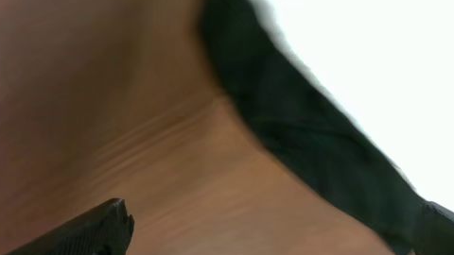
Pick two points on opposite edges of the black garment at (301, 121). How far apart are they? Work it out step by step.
Real span ≈ 31.1 cm
Edge pixels: (205, 1), (408, 254)
Span in the image = √((408 - 205)² + (254 - 1)²) = 324 px
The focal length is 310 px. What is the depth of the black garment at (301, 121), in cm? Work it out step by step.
Depth = focal length · real span / span in the image = 310 · 31.1 / 324 = 29.8 cm
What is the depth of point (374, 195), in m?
0.275
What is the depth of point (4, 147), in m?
0.390
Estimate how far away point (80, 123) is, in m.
0.363
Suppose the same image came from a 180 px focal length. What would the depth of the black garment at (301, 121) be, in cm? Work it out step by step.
Depth = focal length · real span / span in the image = 180 · 31.1 / 324 = 17.3 cm
